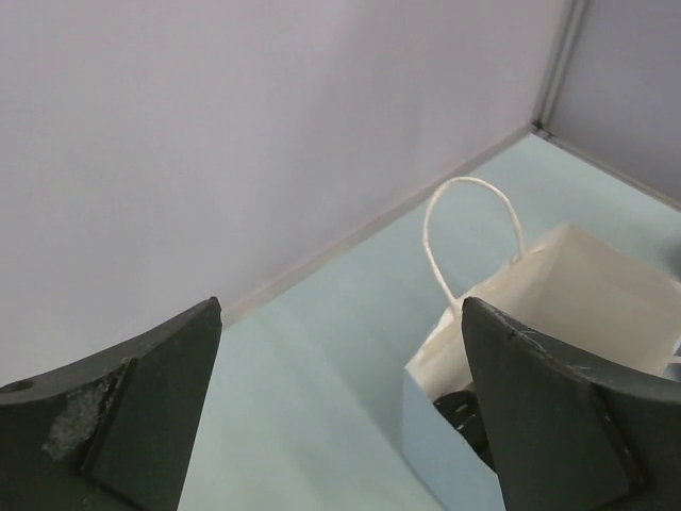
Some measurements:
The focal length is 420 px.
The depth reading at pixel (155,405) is 10cm.
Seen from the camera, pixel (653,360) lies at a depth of 36cm.
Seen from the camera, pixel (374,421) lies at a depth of 54cm.
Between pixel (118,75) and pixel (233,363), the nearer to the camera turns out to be pixel (118,75).
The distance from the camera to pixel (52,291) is 47cm.
